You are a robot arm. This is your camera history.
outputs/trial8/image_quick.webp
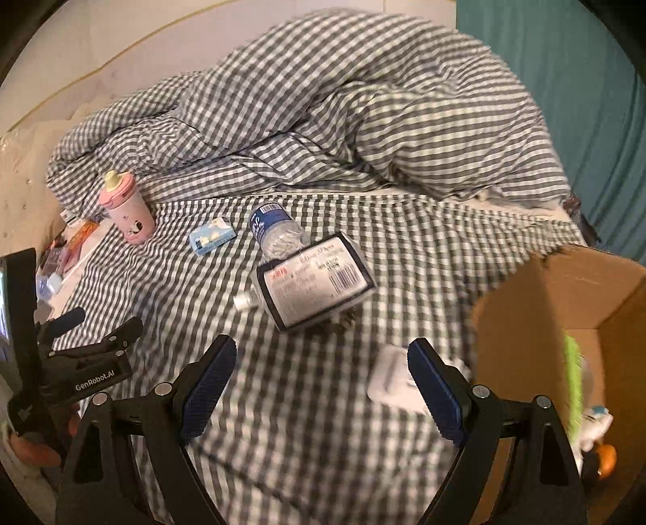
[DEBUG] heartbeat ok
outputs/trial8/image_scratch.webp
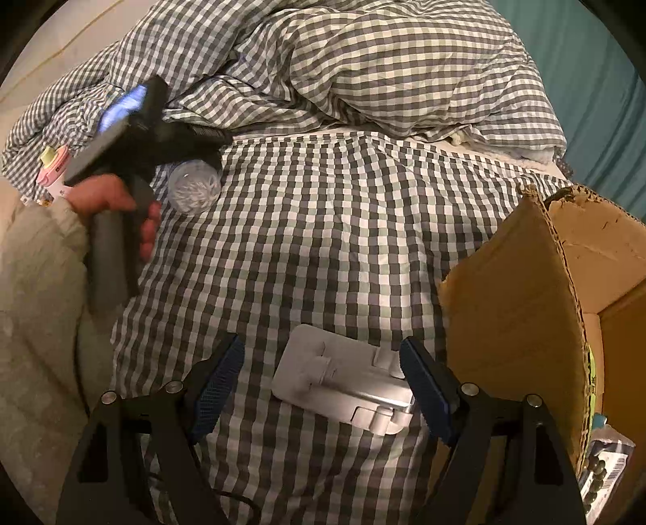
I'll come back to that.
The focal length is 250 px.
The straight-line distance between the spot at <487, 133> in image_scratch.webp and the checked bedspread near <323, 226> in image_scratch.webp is 30.3 centimeters.
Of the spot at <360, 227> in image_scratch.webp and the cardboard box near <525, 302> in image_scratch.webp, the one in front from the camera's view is the cardboard box near <525, 302> in image_scratch.webp.
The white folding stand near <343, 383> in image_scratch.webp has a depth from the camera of 16.8 centimeters.
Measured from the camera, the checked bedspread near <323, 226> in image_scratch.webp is 24.5 centimeters away.
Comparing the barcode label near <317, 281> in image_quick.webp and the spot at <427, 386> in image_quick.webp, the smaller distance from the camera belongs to the spot at <427, 386> in image_quick.webp.
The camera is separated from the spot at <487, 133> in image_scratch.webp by 27.8 centimeters.
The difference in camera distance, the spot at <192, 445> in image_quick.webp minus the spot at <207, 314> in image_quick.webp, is -10.6 centimeters.
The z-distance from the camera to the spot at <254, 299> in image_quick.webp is 30.5 centimeters.
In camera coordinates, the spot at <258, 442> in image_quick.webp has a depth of 20.7 centimeters.
